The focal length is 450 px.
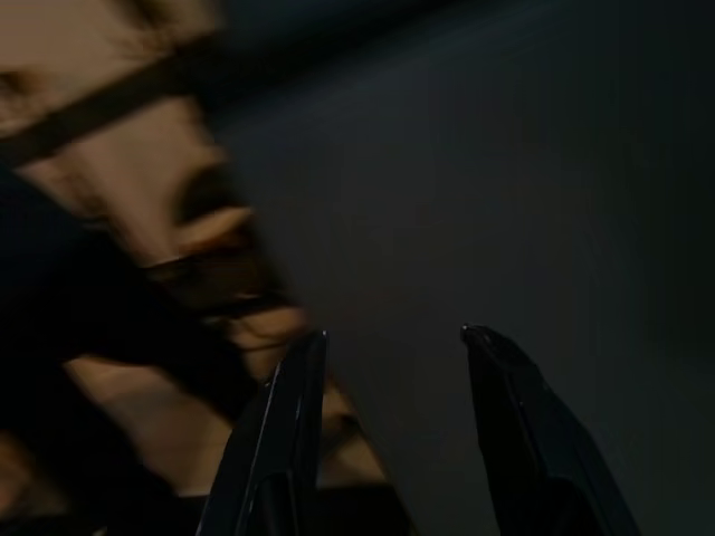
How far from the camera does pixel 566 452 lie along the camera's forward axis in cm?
7.0

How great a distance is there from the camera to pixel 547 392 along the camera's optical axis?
0.270ft

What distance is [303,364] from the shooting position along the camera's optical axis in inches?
3.64

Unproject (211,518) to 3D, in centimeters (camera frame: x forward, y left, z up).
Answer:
(6.4, 2.1, -3.7)

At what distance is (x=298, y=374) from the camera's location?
8.9cm

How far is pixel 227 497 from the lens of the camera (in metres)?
0.066

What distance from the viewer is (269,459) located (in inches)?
2.81

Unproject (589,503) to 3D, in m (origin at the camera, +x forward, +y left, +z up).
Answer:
(0.065, -0.034, -0.035)

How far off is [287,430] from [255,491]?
0.039ft

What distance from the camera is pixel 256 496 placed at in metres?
0.066

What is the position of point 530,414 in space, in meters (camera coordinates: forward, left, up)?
(0.077, -0.030, -0.026)

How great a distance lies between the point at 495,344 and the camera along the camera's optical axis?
0.096m

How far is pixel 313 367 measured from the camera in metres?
0.094
